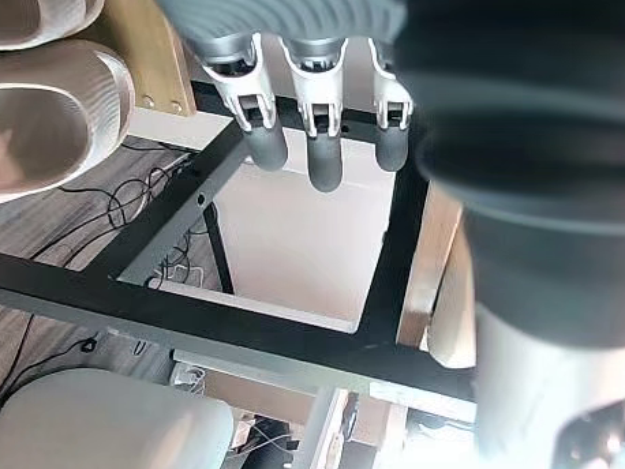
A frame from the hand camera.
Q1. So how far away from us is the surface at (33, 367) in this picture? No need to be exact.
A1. The camera is 95 cm from the surface at (33, 367).

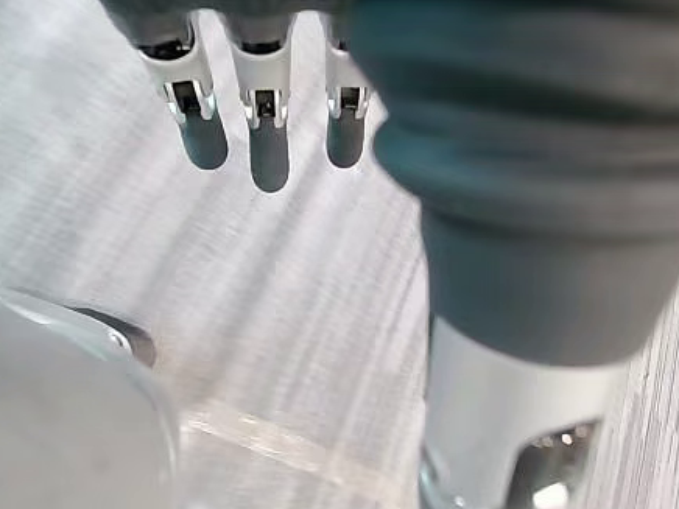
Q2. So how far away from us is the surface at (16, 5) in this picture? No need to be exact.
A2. The camera is 45 cm from the surface at (16, 5).

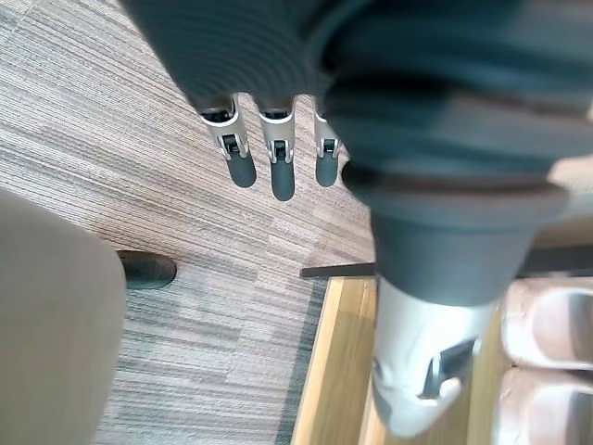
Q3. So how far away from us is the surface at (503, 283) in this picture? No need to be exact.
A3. The camera is 8 cm from the surface at (503, 283).

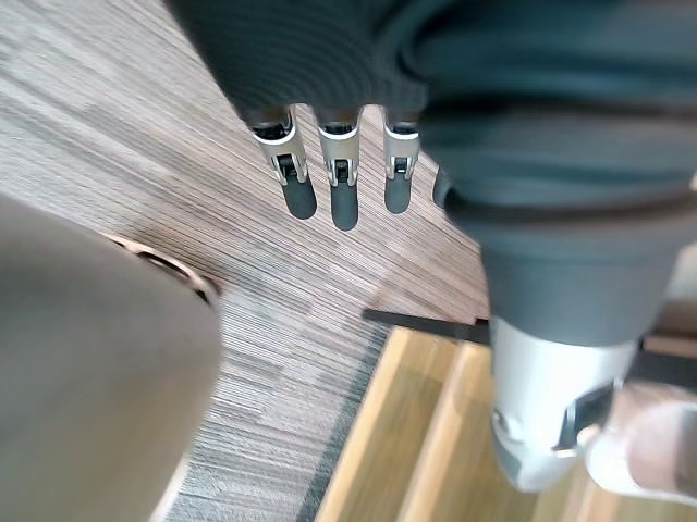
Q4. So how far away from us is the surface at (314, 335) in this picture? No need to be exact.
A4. The camera is 57 cm from the surface at (314, 335).

